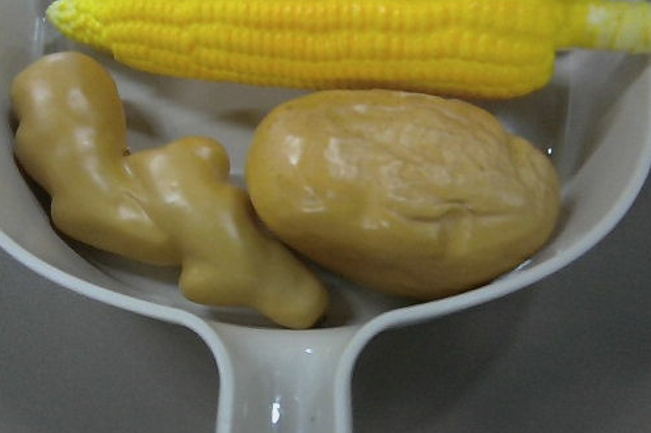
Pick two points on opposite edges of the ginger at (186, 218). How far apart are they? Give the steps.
Actual size ≈ 12.7 cm
Opposite edges: (11, 101), (324, 311)
Size in pixels = sqrt((324 - 11)^2 + (311 - 101)^2) = 377 px
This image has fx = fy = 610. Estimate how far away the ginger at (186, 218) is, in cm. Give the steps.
Distance from the camera = focal length * actual size / size in pixels = 610 * 12.7 / 377 = 20.5 cm
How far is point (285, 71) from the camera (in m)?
0.202
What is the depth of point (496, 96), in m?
0.192
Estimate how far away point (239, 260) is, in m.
0.186
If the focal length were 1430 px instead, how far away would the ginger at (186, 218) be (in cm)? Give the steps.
Distance from the camera = focal length * actual size / size in pixels = 1430 * 12.7 / 377 = 48.2 cm
